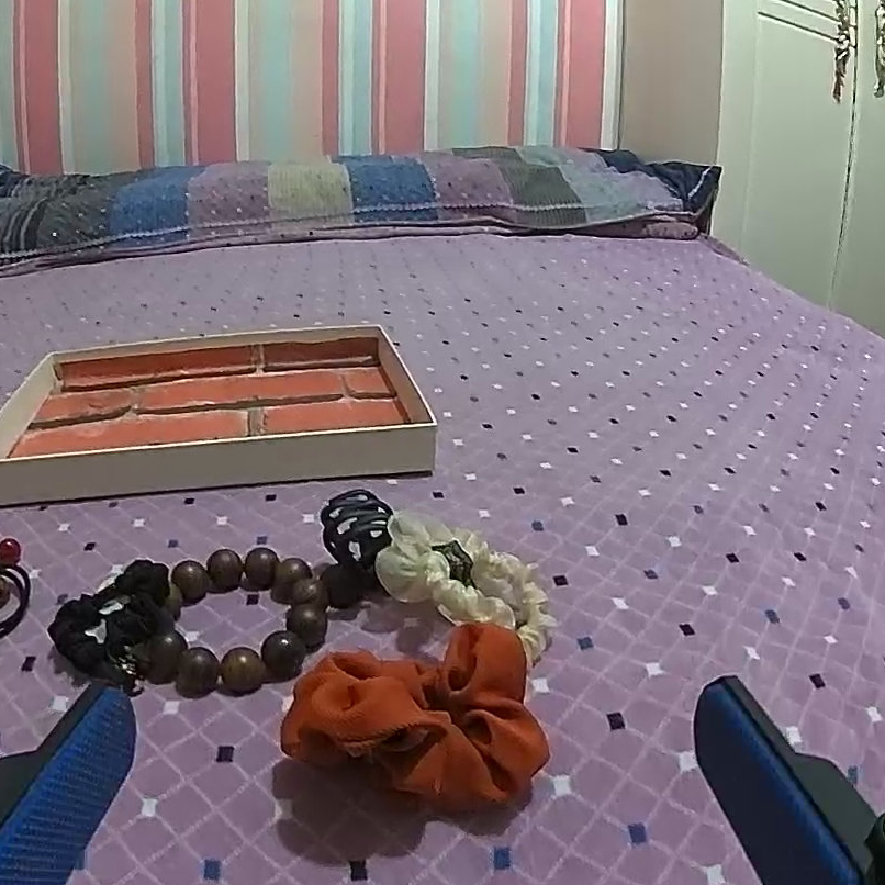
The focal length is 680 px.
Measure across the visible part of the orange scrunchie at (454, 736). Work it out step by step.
Real size ~ 8.6 cm
Edge pixels: (291, 756), (524, 705)
Size in the image = sqrt((524 - 291)**2 + (756 - 705)**2) = 239 px
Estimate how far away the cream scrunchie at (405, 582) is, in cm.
31.8
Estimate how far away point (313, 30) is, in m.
1.56
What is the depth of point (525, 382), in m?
0.60
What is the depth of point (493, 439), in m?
0.51
